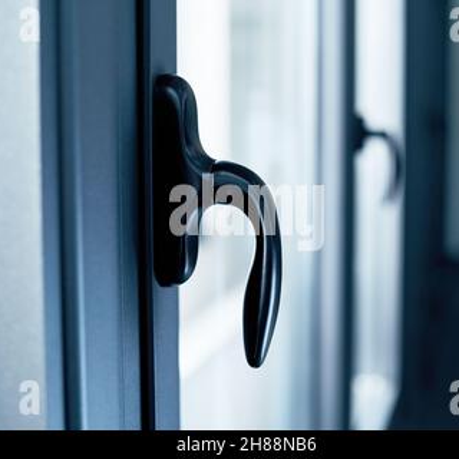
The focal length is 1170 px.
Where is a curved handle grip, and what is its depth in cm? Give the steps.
Location: (197, 181)
Edges: (157, 83), (266, 356)
Span in pixels = √((266 − 157)² + (356 − 83)²) = 294 px
Real span ≈ 16.5 cm
Depth = focal length × real span ÷ span in pixels = 1170 × 16.5 ÷ 294 = 65.7 cm
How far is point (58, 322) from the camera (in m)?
0.615
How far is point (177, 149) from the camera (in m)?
0.651
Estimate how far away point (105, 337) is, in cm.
62.9
